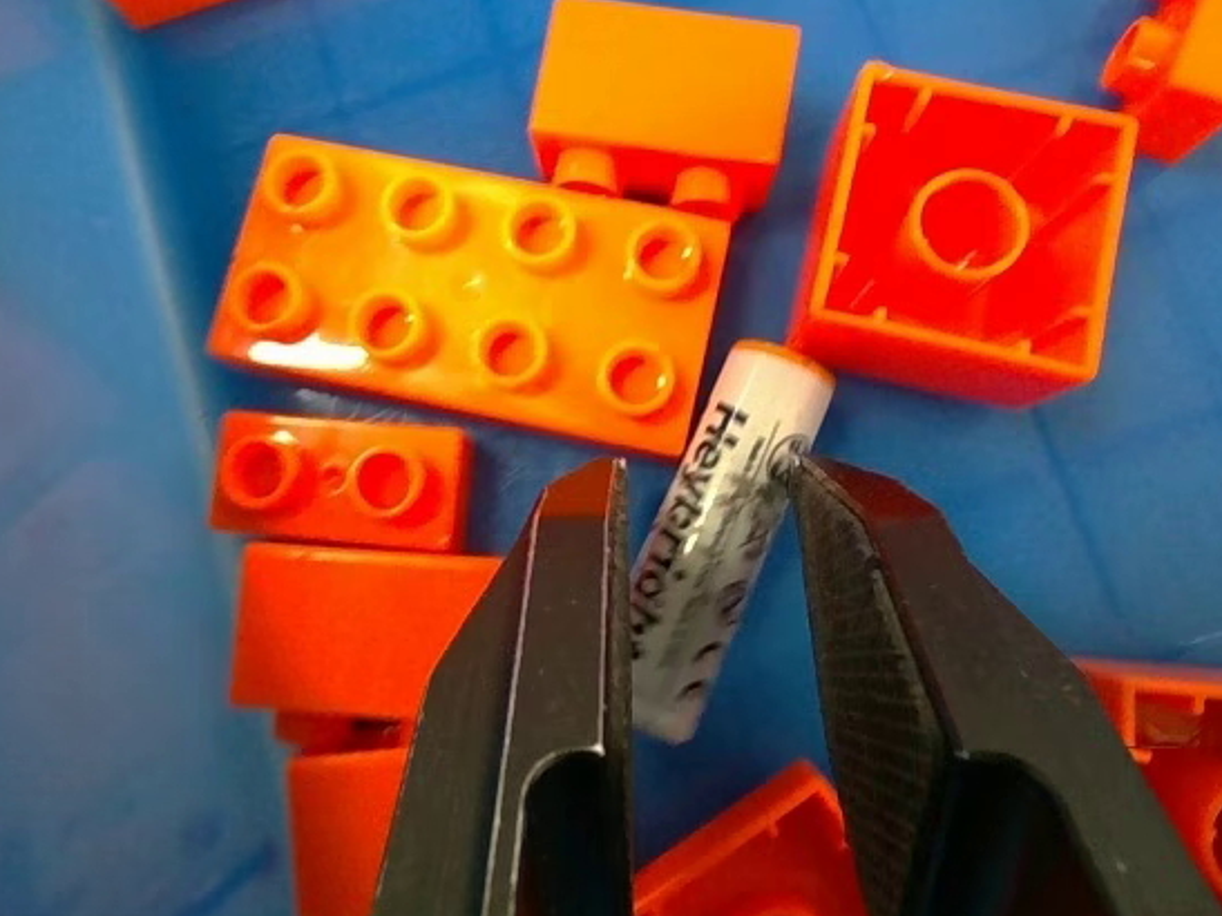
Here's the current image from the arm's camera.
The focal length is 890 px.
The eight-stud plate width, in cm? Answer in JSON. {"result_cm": 3.1}
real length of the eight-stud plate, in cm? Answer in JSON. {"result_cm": 6.1}
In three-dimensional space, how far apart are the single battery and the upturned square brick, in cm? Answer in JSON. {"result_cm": 4.9}
